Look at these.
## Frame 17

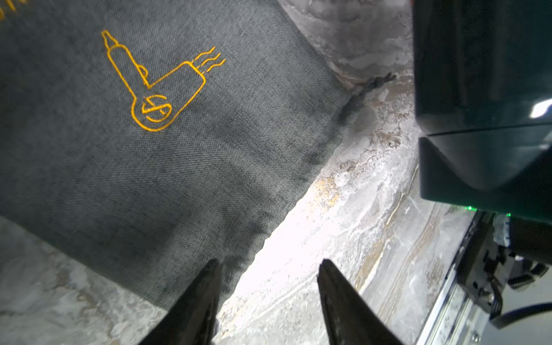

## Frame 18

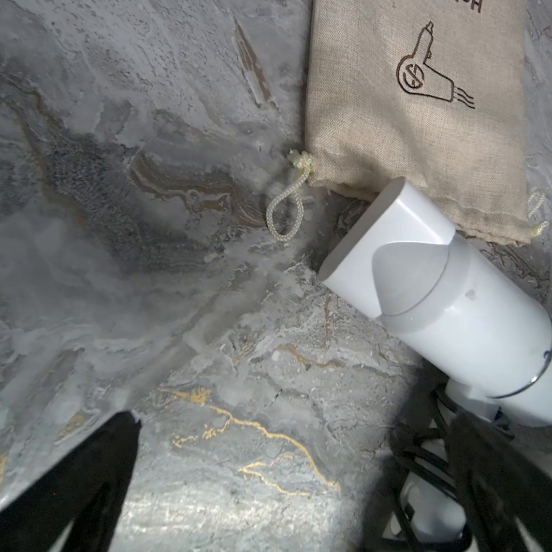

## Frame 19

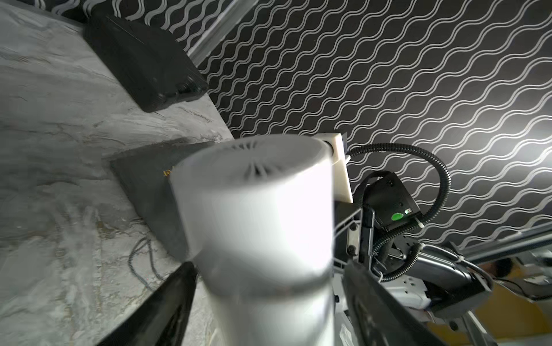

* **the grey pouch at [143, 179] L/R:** left
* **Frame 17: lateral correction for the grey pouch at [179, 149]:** left
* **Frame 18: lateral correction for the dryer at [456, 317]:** right
